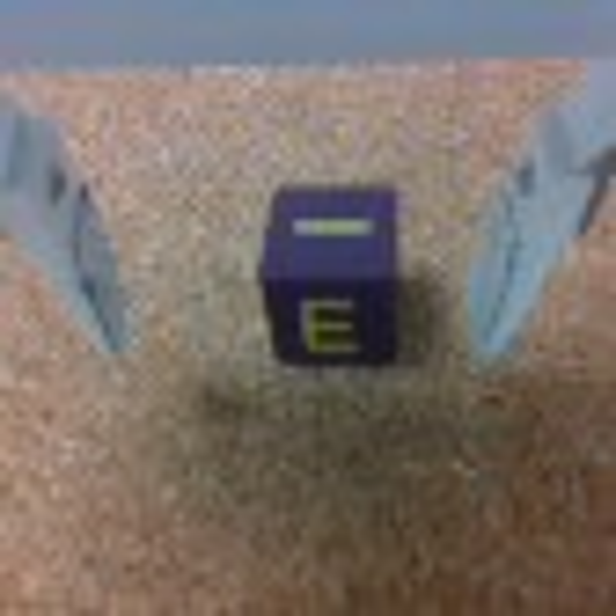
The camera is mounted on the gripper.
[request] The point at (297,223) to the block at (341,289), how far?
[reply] about 2.3 cm
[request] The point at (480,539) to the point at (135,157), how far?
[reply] about 18.7 cm
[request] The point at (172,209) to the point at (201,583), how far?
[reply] about 13.4 cm
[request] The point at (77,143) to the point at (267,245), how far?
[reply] about 13.6 cm
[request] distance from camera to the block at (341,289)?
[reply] about 19.4 cm
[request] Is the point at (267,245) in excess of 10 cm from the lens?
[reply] yep
